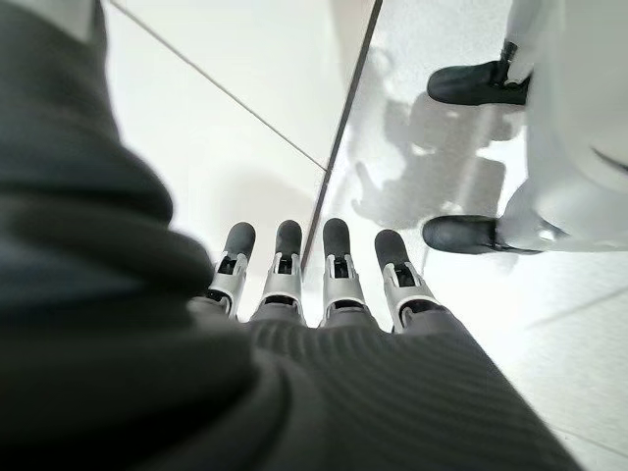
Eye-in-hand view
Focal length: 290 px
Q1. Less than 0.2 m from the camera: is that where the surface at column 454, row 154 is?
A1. no

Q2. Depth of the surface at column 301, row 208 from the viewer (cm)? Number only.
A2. 47.5

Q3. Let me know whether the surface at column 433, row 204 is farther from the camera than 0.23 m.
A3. yes

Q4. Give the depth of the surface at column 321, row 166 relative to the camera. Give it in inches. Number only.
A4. 19.3

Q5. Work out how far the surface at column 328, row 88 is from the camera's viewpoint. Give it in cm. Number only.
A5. 43.8

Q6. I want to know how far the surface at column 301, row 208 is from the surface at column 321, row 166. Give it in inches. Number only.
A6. 3.2

